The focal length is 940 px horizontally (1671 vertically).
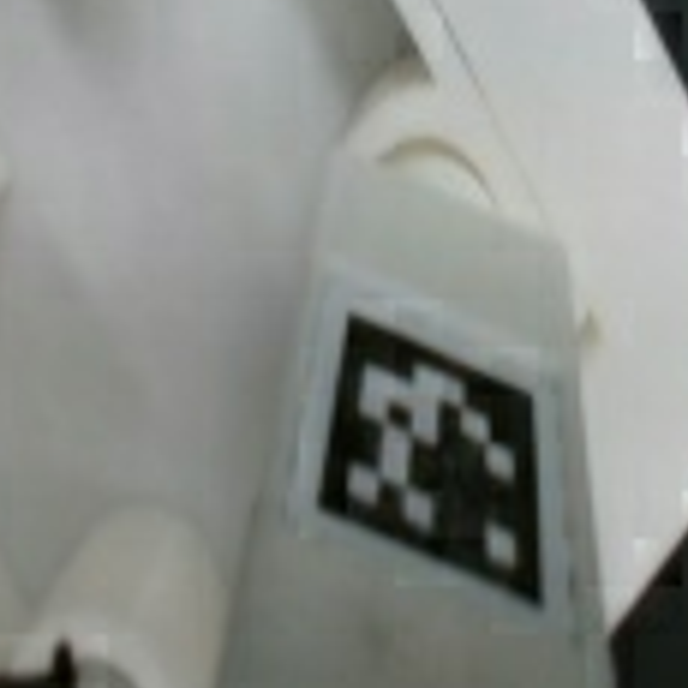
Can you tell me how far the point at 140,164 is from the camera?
0.162 meters

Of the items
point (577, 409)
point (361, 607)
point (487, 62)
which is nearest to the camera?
point (361, 607)

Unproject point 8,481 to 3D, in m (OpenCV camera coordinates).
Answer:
(-0.060, 0.014, 0.175)

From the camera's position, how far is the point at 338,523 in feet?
0.267

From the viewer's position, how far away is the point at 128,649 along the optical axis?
148 mm

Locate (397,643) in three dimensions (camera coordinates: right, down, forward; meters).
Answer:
(0.004, 0.013, 0.075)

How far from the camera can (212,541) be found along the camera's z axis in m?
0.172

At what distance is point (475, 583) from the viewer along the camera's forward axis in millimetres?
81

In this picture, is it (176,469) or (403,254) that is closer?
(403,254)

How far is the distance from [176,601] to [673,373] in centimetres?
8.2

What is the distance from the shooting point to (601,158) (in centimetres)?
12.5

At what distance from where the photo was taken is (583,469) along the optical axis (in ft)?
0.304

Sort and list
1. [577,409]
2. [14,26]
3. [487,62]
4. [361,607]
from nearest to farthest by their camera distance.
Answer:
[361,607], [577,409], [487,62], [14,26]

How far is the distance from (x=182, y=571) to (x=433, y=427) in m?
0.083

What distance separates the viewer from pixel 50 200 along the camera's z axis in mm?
165

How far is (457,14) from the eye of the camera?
0.125 metres

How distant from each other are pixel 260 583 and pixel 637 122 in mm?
72

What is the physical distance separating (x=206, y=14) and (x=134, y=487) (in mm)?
50

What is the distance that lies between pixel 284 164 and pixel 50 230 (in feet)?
0.135

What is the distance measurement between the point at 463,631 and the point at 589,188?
0.060 metres

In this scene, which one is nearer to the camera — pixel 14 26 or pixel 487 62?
pixel 487 62

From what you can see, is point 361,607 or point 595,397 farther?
point 595,397

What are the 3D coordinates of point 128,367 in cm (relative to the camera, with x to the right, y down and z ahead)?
(-3.7, 0.2, 16.8)
